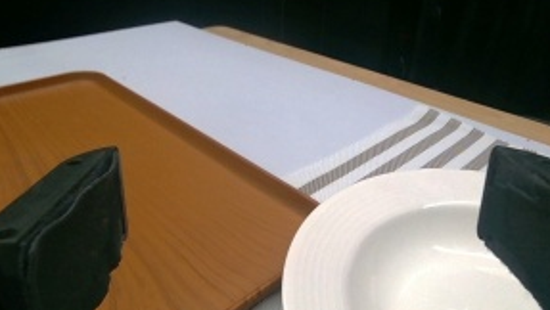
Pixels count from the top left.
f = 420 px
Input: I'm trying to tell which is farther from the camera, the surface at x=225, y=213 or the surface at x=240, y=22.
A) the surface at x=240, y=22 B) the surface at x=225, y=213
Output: A
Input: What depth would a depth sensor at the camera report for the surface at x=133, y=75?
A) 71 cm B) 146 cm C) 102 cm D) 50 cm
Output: D
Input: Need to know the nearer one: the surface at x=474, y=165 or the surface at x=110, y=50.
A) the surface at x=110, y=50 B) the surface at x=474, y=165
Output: B
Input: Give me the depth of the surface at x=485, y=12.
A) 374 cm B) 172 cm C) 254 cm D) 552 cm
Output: B
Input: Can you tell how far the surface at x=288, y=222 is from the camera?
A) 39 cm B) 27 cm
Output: B
